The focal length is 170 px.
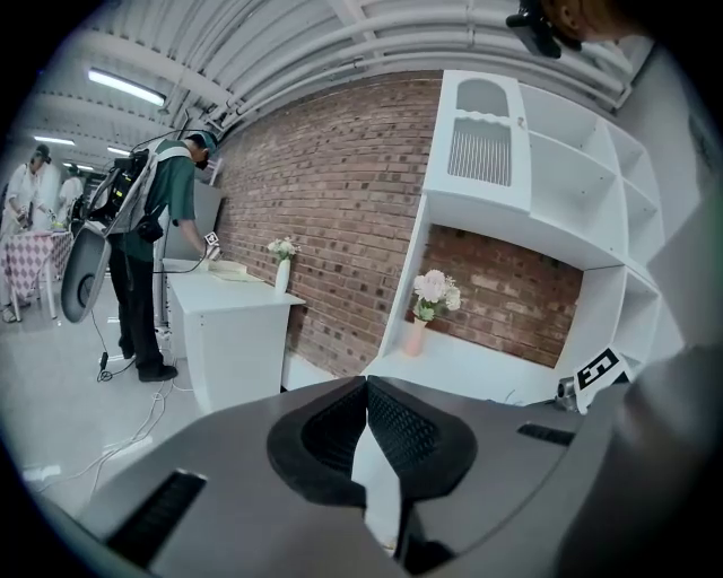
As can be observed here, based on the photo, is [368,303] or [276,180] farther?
[276,180]

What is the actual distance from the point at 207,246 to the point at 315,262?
0.706 m

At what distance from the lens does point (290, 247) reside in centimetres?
91.4

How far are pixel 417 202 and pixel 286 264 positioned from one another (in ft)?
2.554

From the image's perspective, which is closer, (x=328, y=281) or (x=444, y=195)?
(x=444, y=195)

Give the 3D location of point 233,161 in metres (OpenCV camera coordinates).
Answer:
(-1.545, -1.523, 1.425)

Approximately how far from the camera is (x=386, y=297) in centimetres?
80.2

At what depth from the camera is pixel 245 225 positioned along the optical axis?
1246 millimetres

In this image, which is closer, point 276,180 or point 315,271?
point 315,271

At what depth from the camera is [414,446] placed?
62 mm

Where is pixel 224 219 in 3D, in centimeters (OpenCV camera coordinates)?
(-147.6, -75.7, 142.4)

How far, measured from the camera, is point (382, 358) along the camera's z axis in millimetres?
503

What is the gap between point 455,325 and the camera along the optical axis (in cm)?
68.5

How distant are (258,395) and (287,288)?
0.675 m

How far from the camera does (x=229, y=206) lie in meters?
1.384

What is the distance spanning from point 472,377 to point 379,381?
59.6 cm

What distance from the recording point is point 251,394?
759mm

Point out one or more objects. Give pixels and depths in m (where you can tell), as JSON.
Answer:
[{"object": "white cabinet", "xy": [232, 333], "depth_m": 0.605}, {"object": "person", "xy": [148, 250]}]
